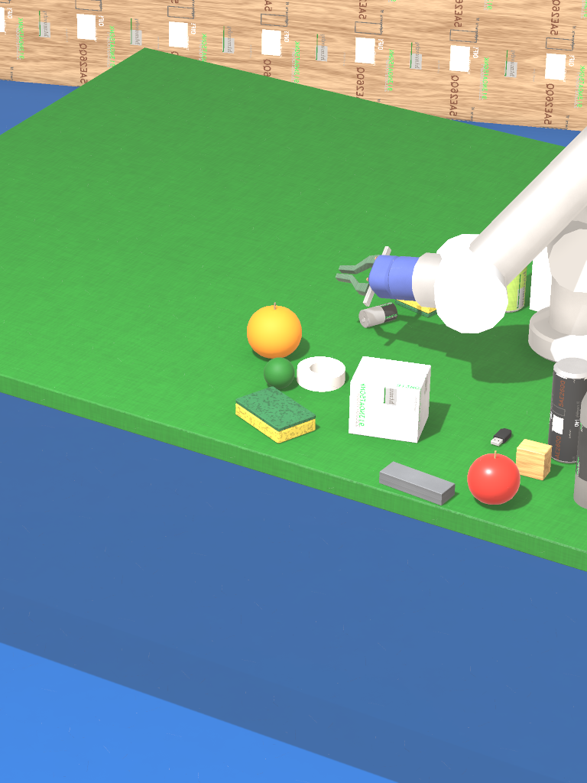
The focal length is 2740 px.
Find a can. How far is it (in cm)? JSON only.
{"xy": [566, 407], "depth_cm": 355.4}
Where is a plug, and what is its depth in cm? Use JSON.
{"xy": [501, 436], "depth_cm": 363.7}
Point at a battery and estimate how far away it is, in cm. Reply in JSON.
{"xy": [377, 314], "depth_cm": 391.2}
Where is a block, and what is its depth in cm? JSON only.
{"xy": [533, 459], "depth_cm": 354.8}
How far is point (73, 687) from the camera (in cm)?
432.4
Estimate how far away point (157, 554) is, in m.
4.668
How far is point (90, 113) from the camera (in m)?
4.570
